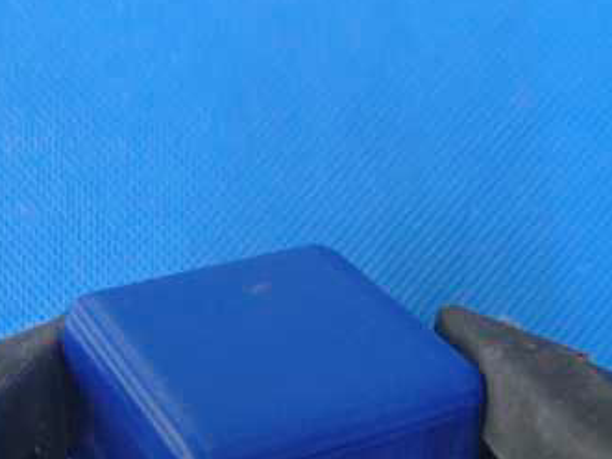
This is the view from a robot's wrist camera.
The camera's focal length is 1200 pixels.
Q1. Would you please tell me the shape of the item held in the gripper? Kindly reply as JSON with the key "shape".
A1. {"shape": "block with rounded edges"}

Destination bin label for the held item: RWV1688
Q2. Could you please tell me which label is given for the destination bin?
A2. RWV1688

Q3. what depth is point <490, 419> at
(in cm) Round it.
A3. 12 centimeters.

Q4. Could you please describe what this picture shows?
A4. A dark blue block with rounded edges sits between two dark gripper fingers, above a lighter blue textured surface.

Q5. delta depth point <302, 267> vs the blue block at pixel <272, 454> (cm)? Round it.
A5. 3 centimeters.

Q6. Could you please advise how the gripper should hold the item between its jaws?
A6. Firmly, by its opposite sides

